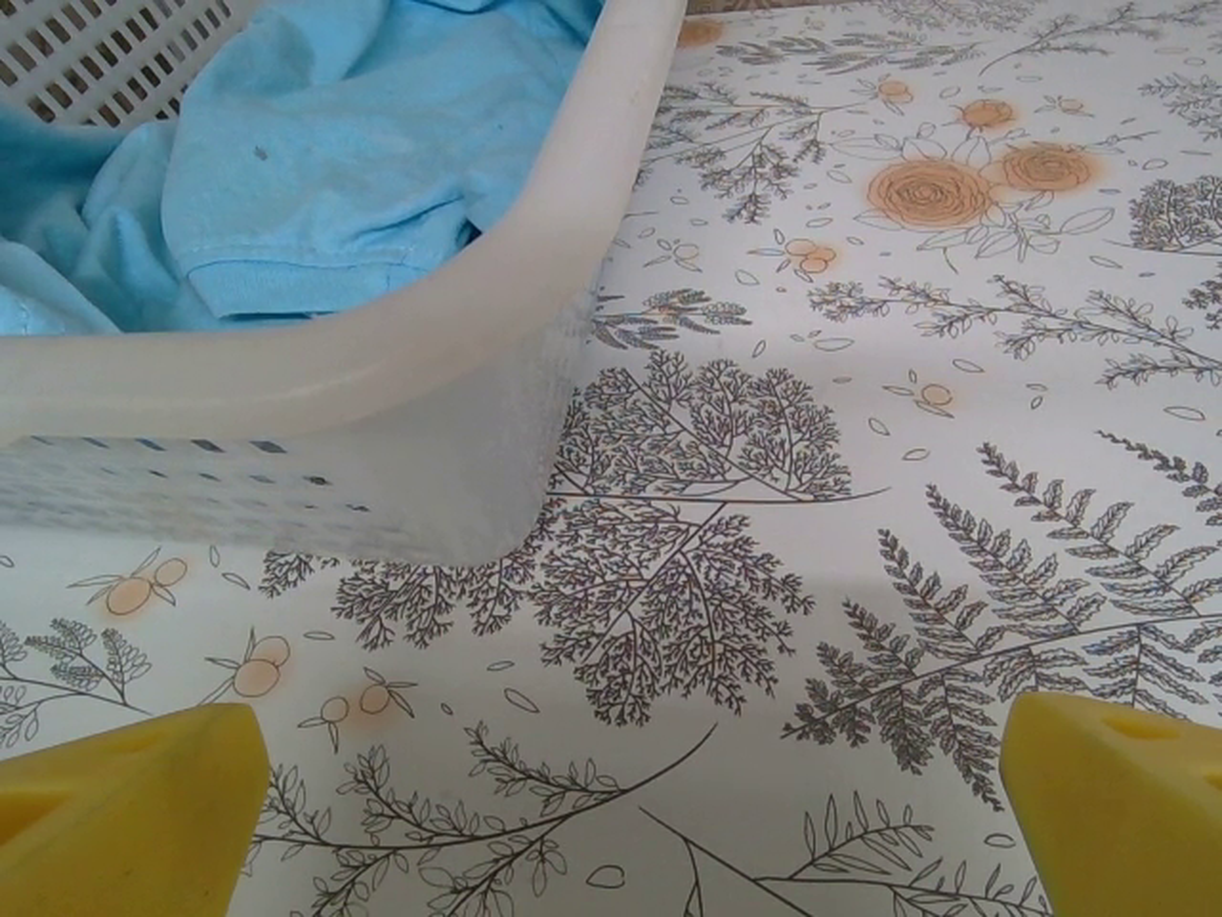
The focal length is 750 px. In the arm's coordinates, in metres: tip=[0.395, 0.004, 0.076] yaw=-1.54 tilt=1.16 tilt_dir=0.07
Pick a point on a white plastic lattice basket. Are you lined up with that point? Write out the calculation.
White plastic lattice basket: at (380, 344)
Going straight down, the gripper lands at: (664, 848)
Gap right in the image ~ -0.023 m
Gap up in the image ~ 0.027 m
Image right, in the arm's axes = (cos(yaw), sin(yaw)) = (cos(-1.54), sin(-1.54)) = (0.031, -1.000)
Image up, in the arm's axes = (-sin(yaw), cos(yaw)) = (1.000, 0.031)
Move = gap right * image right + gap up * image up = -0.023 * (0.031, -1.000) + 0.027 * (1.000, 0.031) = (0.026, 0.024) m
Target = tip + move = (0.395, 0.004) + (0.026, 0.024) = (0.421, 0.028) m
Distance to move = sqrt(0.026**2 + 0.024**2) = 0.035 m
Lined up (within 0.02 m)? 0.035 >= 0.02, so no
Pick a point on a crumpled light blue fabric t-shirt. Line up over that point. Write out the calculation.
Crumpled light blue fabric t-shirt: at (325, 172)
Going straight down, the gripper lands at: (664, 848)
Gap right in the image ~ -0.087 m
Gap up in the image ~ 0.168 m
Image right, in the arm's axes = (cos(yaw), sin(yaw)) = (cos(-1.54), sin(-1.54)) = (0.031, -1.000)
Image up, in the arm's axes = (-sin(yaw), cos(yaw)) = (1.000, 0.031)
Move = gap right * image right + gap up * image up = -0.087 * (0.031, -1.000) + 0.168 * (1.000, 0.031) = (0.165, 0.092) m
Target = tip + move = (0.395, 0.004) + (0.165, 0.092) = (0.560, 0.096) m
Distance to move = sqrt(0.165**2 + 0.092**2) = 0.189 m
Lined up before the move (within 0.02 m)? 0.189 >= 0.02, so no
